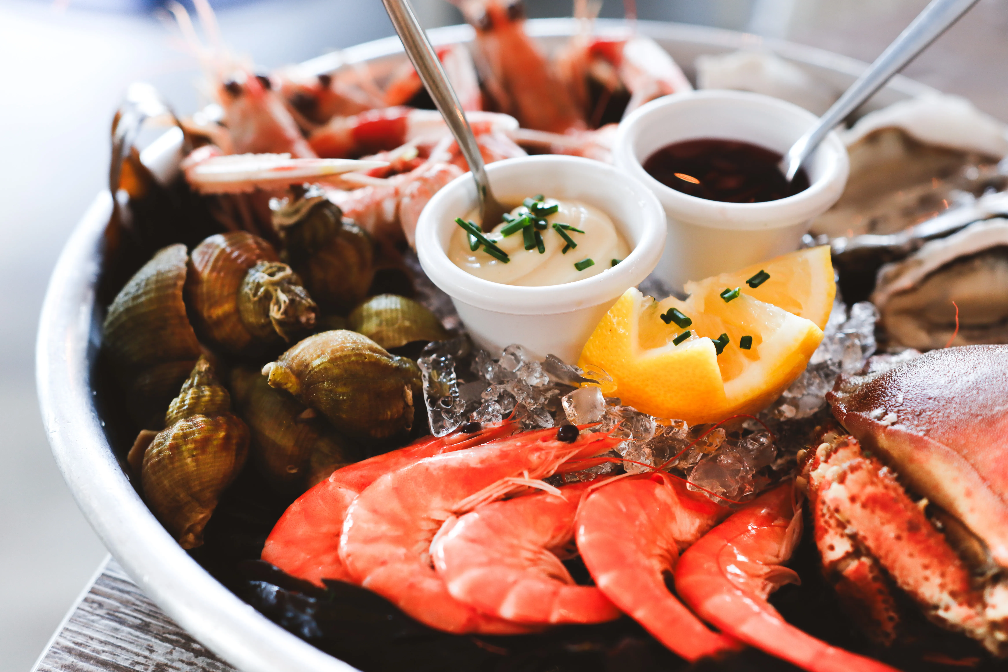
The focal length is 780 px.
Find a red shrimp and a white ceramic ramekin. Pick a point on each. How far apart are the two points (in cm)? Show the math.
Red shrimp: at (434, 501), depth ≈ 19.2 cm
White ceramic ramekin: at (553, 302), depth ≈ 19.7 cm
Offset in the image plane ≈ 5.7 cm
Depth offset = 19.7 − 19.2 = 0.5 cm
Straight-line distance = √(offset in the image plane² + depth offset²) = √(5.7² + 0.5²) = 5.7 cm
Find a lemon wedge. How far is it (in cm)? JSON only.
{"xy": [694, 355], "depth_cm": 18.7}
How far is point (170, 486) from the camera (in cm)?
19.3
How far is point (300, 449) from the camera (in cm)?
20.4
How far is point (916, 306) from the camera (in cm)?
25.8
